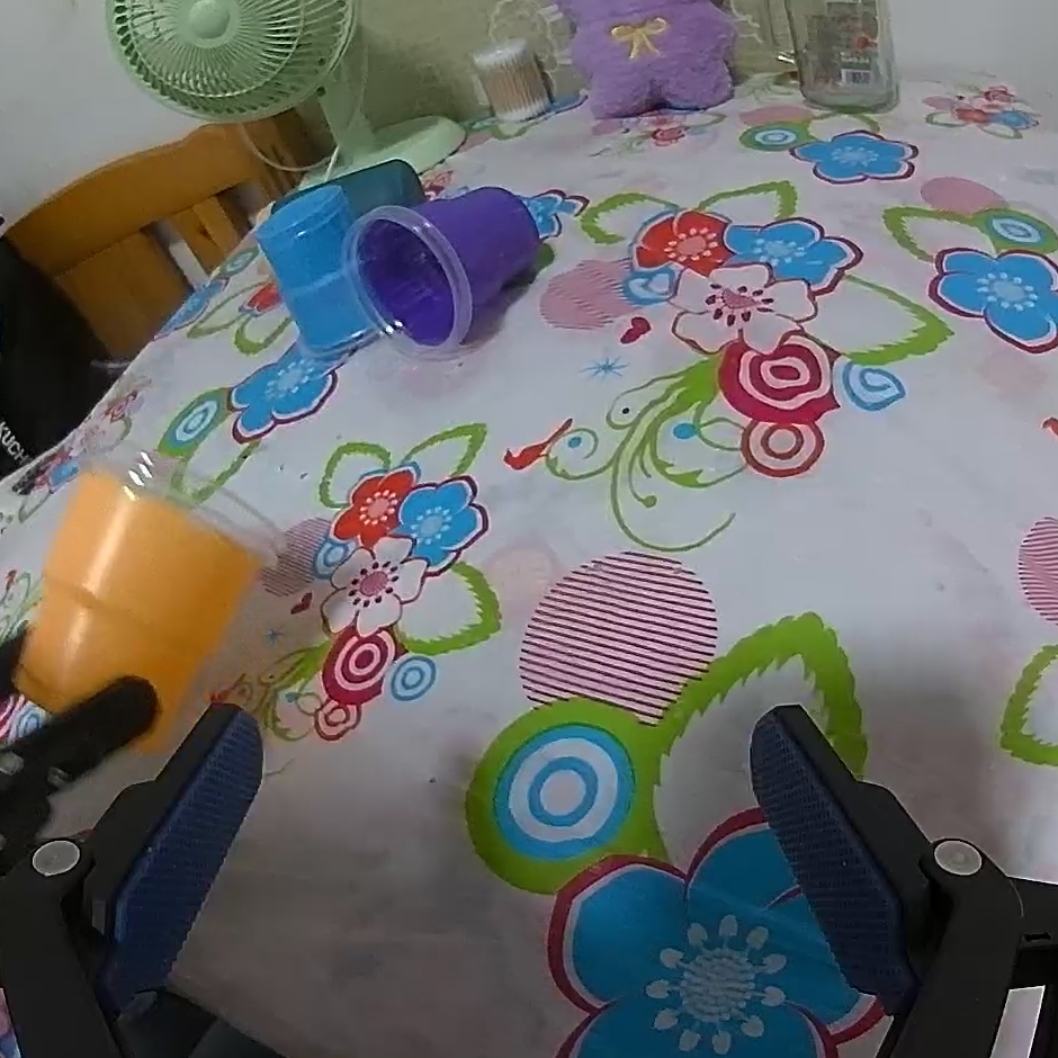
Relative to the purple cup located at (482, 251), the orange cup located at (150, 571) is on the left in the image.
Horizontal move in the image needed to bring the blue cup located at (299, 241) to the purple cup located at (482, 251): right.
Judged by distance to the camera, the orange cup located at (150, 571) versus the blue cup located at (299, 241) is closer.
